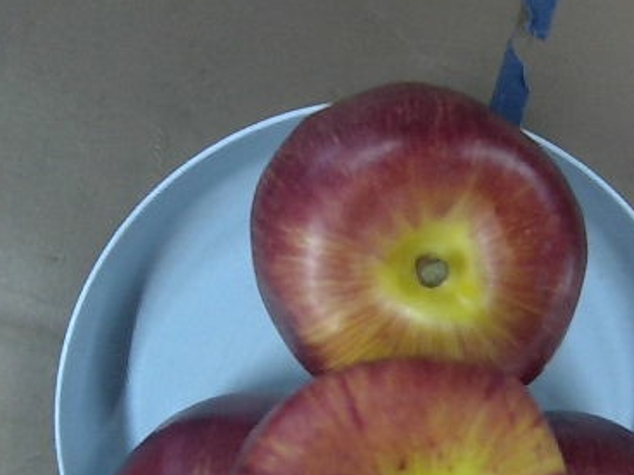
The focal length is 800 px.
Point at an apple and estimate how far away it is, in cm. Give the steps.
Pixel: (415, 227)
Edges: (251, 223), (584, 236)
Span in the image = √((584 − 251)² + (236 − 223)²) = 333 px
Actual span ≈ 7.2 cm
Distance from the camera = focal length × actual span / span in the image = 800 × 7.2 / 333 = 17.3 cm
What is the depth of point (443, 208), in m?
0.163
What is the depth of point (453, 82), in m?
0.228
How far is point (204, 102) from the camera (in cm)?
22.9
